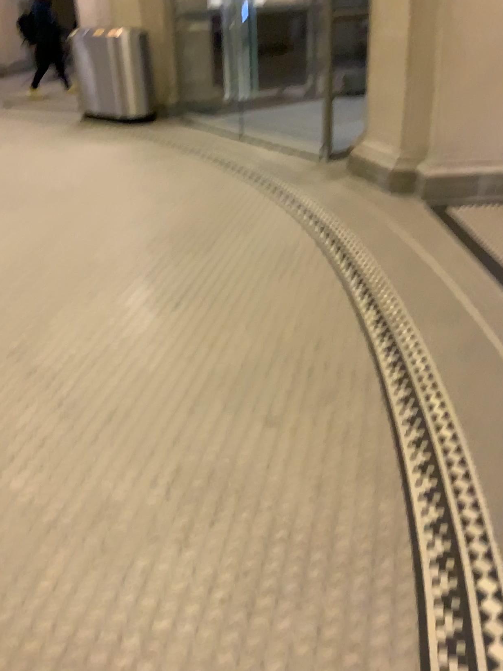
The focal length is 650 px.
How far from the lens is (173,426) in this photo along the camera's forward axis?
224cm

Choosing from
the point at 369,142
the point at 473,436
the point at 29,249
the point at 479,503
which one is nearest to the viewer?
the point at 479,503

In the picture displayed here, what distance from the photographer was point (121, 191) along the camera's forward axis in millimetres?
4868

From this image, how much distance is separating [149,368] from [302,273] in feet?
3.65

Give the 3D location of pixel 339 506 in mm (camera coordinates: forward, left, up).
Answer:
(1878, -250, -488)

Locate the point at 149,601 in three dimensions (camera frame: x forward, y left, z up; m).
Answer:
(1.61, 0.25, -0.65)

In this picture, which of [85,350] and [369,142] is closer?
[85,350]

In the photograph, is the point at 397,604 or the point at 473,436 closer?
the point at 397,604

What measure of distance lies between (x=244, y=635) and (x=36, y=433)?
108 cm

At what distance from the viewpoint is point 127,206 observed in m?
4.52

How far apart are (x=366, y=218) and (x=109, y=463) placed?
103 inches

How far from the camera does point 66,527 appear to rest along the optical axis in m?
1.83

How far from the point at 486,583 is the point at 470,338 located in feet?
4.15

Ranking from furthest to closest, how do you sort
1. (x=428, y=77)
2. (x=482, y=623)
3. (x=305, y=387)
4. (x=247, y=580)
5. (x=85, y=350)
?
(x=428, y=77) > (x=85, y=350) > (x=305, y=387) > (x=247, y=580) > (x=482, y=623)

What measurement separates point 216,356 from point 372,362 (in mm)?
624

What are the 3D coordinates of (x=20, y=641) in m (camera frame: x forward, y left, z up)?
(1.52, 0.54, -0.71)

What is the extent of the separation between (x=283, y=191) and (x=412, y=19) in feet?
4.56

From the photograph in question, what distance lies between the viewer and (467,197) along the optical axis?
14.4 feet

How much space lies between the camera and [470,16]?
3998 millimetres

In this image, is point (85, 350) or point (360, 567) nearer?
point (360, 567)

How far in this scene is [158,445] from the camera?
7.06 ft

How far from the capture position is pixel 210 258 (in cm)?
359

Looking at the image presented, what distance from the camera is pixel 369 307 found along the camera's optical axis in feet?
9.86
